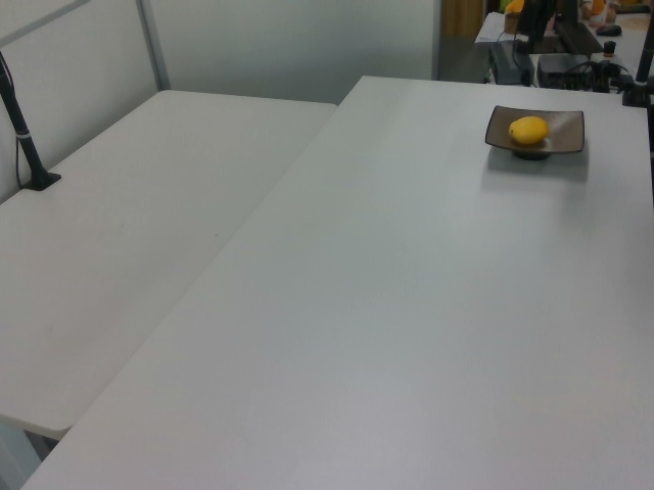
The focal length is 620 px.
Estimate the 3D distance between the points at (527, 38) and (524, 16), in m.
0.045
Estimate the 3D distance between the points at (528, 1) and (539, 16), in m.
0.047
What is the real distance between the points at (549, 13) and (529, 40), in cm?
8.7
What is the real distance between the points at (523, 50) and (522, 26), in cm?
4.4
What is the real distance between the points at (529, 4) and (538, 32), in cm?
13.8
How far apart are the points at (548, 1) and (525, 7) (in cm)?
5.7
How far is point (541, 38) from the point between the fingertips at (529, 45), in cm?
4.5
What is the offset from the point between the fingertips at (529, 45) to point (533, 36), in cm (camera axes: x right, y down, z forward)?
1.8, -2.8, 3.0
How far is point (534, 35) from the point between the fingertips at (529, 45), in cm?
4.5
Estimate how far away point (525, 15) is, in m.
1.118
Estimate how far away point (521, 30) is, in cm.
113.2
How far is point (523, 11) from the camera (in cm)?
111.7
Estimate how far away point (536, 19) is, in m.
1.140
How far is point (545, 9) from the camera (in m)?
1.136
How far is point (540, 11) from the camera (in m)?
1.141
